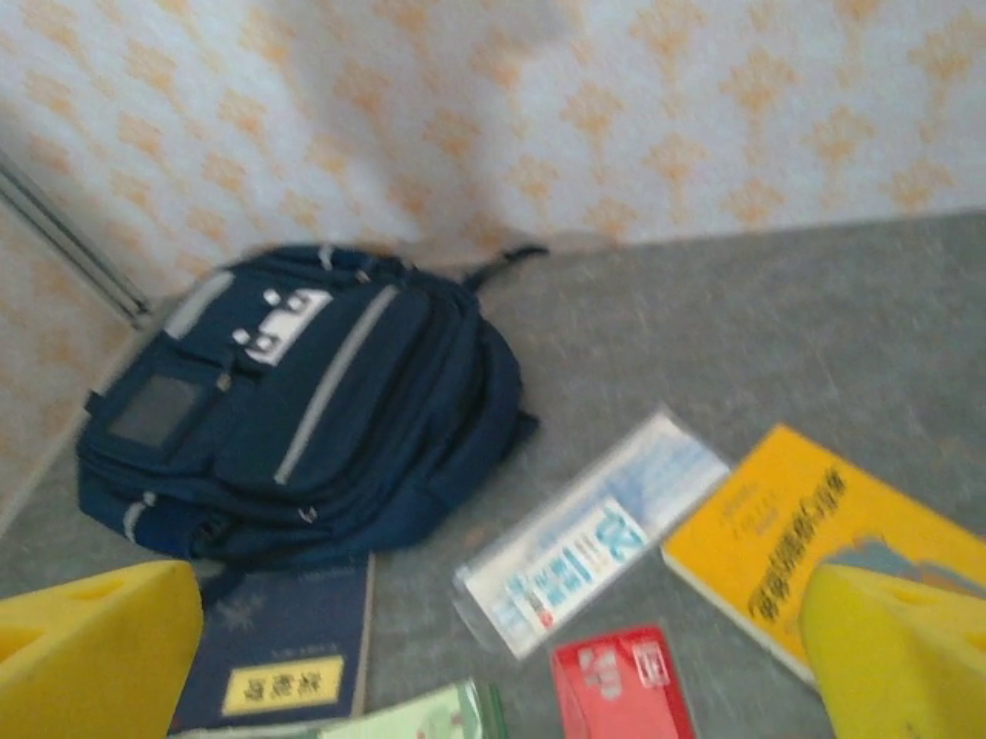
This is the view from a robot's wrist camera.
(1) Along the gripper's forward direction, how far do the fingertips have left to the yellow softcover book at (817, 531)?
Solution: 9.8 inches
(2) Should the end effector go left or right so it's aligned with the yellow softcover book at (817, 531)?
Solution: Right
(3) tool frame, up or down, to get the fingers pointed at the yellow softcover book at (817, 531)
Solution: Down
